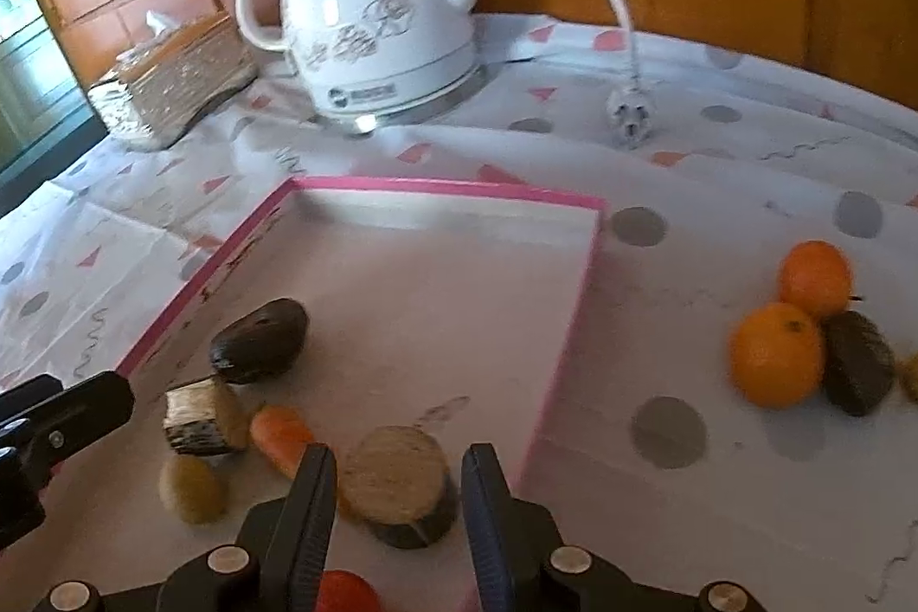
<question>The white floral kettle or the small tan round fruit at (190, 491): which one is farther away from the camera?</question>
<answer>white floral kettle</answer>
<question>how long is the dark brown fruit at (262, 342) actually, not in the image
Measure in cm.</question>
<answer>4.5</answer>
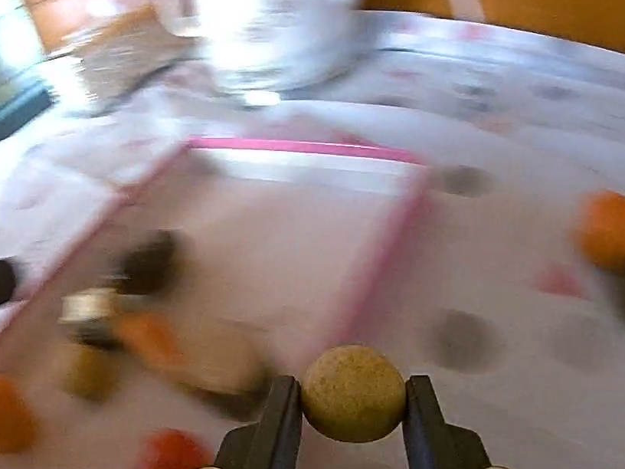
<question>The small tan round fruit at (354, 397) or the tray: which one is farther away from the camera?</question>
<answer>tray</answer>
